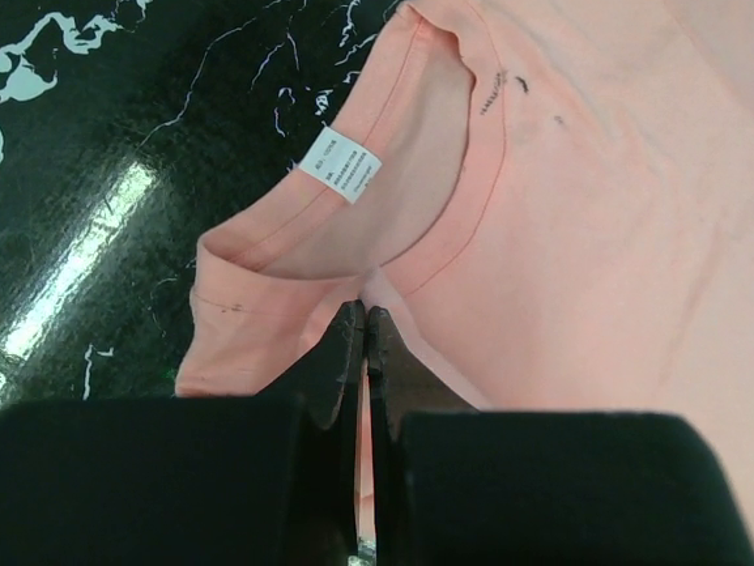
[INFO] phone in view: no
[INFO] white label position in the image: 341,164
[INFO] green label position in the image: no green label visible
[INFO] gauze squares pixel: no gauze squares visible
